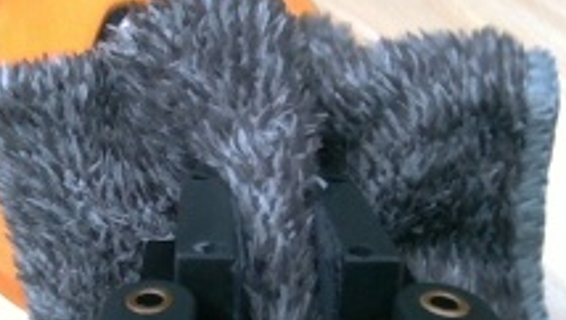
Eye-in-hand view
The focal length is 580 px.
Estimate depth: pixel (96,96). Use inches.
3.9
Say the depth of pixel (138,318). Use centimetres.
6.4
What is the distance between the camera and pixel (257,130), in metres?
0.090
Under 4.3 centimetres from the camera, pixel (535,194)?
no
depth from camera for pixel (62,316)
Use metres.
0.099
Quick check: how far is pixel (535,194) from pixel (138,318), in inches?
2.7
